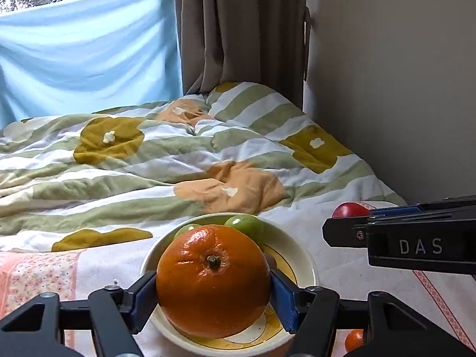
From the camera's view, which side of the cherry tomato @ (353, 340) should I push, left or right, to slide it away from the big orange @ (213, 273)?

left

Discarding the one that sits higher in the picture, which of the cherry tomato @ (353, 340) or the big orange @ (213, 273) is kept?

the cherry tomato

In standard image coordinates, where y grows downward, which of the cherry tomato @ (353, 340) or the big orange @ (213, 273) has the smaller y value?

the big orange

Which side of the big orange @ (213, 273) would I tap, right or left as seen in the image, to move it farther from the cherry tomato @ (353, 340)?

right

